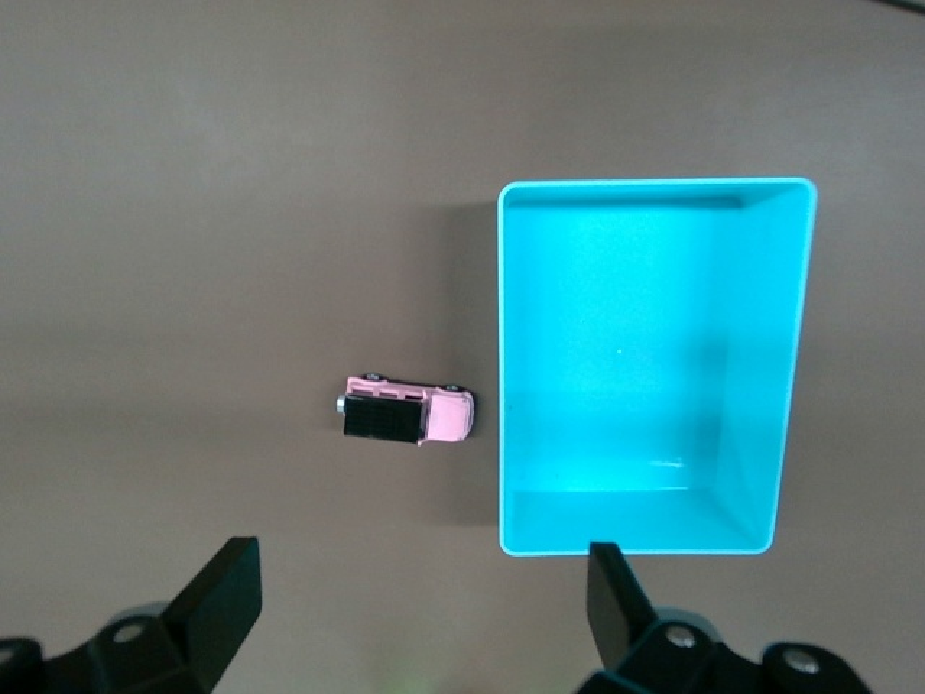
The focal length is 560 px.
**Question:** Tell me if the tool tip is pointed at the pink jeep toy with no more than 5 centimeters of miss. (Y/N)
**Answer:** N

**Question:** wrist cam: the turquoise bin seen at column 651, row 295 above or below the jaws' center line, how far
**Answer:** up 6.7 centimeters

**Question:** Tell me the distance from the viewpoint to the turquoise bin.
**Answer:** 54.2 centimeters

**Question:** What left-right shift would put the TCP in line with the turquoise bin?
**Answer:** right 19.4 centimeters

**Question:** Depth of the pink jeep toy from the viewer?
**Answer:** 52.7 centimeters

